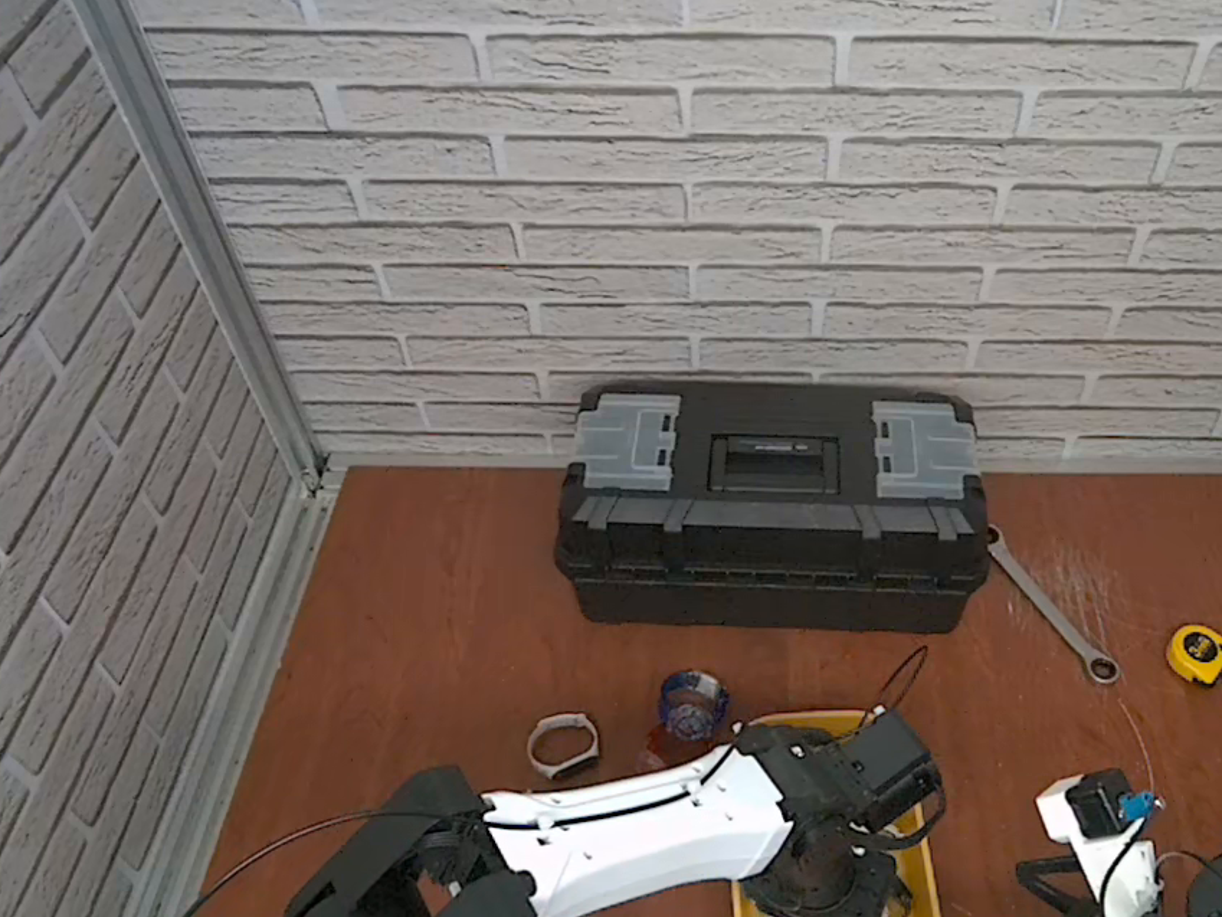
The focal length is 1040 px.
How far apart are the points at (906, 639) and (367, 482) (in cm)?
65.3
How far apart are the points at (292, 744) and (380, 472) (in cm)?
37.1
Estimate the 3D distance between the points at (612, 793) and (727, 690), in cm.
48.6
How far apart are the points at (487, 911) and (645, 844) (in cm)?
10.6
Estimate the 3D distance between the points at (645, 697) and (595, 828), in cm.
52.1
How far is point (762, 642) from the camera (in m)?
1.077
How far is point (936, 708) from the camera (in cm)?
102.7
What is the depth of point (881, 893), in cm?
75.4
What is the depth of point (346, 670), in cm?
106.2
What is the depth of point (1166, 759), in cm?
99.5
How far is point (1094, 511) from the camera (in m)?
1.199
